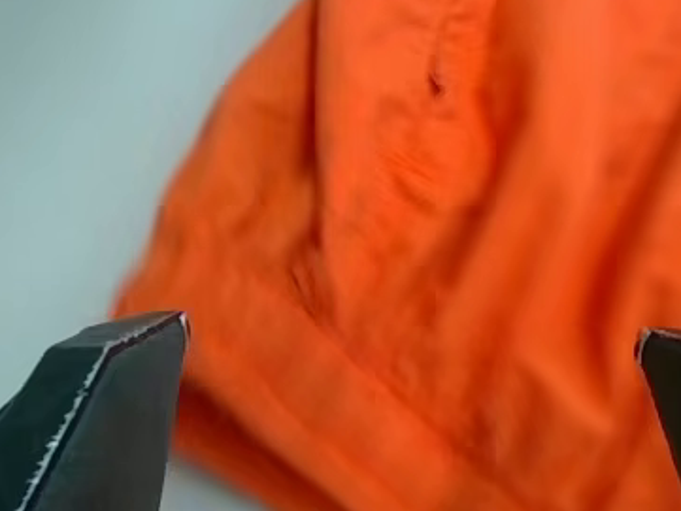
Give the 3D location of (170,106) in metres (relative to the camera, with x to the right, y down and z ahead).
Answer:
(-0.040, -0.035, 0.177)

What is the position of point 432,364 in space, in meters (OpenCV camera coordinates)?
(0.020, 0.023, 0.157)

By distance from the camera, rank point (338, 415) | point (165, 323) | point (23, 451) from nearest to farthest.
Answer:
1. point (23, 451)
2. point (165, 323)
3. point (338, 415)

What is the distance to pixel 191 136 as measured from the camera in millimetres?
176

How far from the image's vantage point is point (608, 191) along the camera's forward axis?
18.6cm

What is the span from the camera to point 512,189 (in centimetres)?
17.3

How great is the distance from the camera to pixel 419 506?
152 millimetres

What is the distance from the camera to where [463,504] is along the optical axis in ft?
0.51

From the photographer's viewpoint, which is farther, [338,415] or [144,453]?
[338,415]

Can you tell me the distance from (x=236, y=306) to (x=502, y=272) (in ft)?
0.20

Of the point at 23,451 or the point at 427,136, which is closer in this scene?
the point at 23,451

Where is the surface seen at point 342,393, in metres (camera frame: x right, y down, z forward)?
(0.000, 0.028, 0.151)

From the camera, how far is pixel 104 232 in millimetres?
159

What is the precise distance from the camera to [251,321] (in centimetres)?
15.0

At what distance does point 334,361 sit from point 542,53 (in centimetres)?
9.7

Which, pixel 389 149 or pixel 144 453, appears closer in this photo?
pixel 144 453

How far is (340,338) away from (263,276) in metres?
0.02

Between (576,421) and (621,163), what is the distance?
0.07m

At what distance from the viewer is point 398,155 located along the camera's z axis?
6.81 inches

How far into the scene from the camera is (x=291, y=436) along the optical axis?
0.15 meters

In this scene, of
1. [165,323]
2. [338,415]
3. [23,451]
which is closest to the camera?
[23,451]

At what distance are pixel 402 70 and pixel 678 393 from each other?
0.11 meters

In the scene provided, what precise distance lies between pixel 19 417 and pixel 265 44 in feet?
0.44
